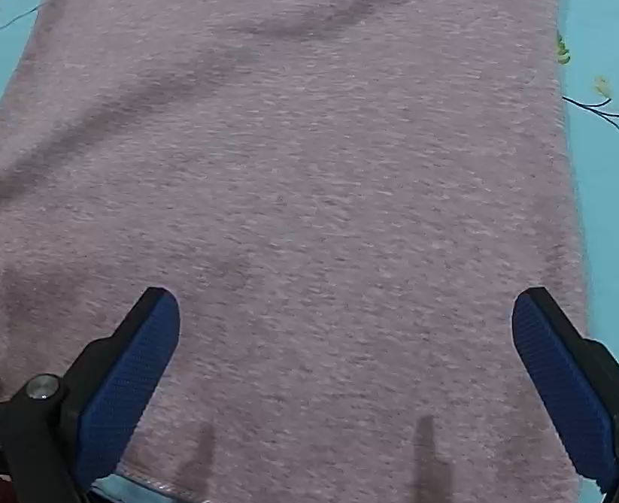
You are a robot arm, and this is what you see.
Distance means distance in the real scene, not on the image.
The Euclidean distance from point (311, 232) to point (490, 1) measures 21.3 cm.
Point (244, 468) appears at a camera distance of 20.6 cm.
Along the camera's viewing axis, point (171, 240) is 26.5 cm out.
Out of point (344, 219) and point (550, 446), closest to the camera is point (550, 446).
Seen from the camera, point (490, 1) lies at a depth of 27.8 cm.
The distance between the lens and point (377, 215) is 24.2 cm.
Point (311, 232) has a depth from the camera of 24.7 cm.
